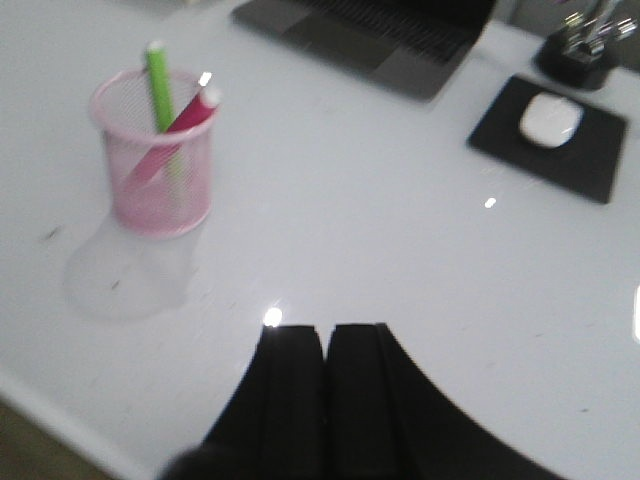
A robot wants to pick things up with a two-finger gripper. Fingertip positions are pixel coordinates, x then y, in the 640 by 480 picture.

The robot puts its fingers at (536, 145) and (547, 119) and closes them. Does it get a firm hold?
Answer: No

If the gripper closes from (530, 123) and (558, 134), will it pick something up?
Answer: No

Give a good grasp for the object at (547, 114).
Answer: [[513, 115], [576, 142]]

